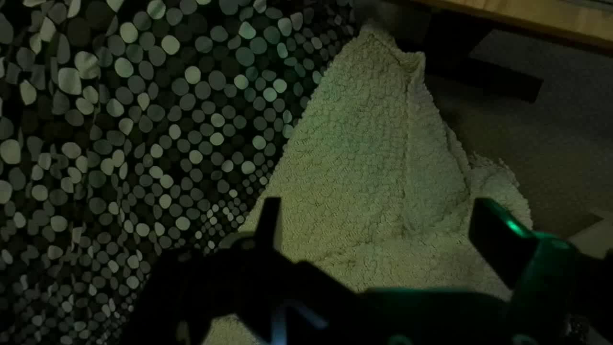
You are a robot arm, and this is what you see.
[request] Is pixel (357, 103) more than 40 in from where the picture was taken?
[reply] no
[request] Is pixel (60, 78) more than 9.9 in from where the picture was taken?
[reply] yes
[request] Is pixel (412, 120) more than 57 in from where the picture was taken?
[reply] no
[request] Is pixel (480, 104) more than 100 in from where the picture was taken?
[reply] no
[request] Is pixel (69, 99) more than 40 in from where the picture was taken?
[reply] no
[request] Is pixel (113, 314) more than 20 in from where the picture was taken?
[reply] yes
